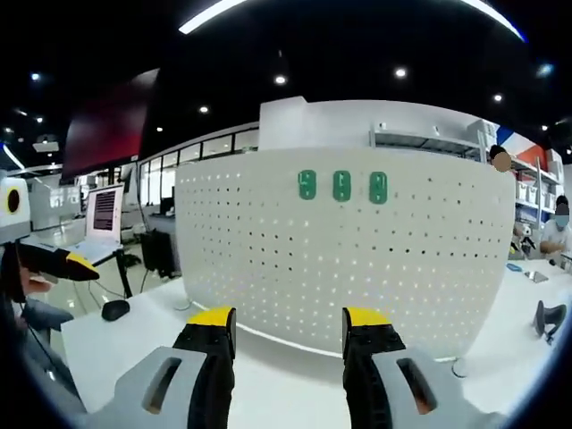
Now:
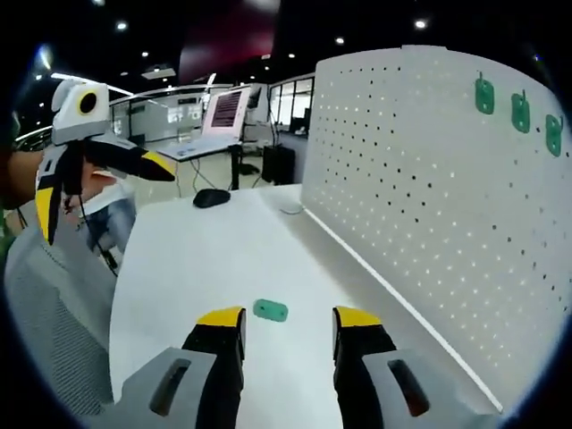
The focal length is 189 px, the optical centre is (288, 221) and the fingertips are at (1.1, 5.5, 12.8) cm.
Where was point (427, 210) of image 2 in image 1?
[293, 272]
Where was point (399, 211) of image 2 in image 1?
[273, 280]
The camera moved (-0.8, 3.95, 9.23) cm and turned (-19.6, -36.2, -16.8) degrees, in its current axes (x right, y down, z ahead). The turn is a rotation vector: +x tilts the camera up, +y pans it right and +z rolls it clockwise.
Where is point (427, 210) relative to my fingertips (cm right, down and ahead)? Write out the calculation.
In image 1: (293, 272)
Lens distortion: too large to triangulate
Estimated depth ≈ 19.4 cm
Right of the camera ≈ 17.7 cm
Down from the camera ≈ -1.4 cm
From the fingertips = (right, down, depth) - fingertips = (17.7, -1.4, 19.4) - (1.1, 5.5, 12.8) = (16.6, -6.9, 6.6) cm
Between the fingers? no
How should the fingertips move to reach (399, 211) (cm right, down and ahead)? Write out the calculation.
In image 1: (273, 280)
Lens distortion: too large to triangulate
Estimated depth ≈ 23.7 cm
Right of the camera ≈ 15.7 cm
Down from the camera ≈ -1.5 cm
From the fingertips = (right, down, depth) - fingertips = (15.7, -1.5, 23.7) - (1.1, 5.5, 12.8) = (14.6, -7.0, 10.9) cm
Between the fingers? no
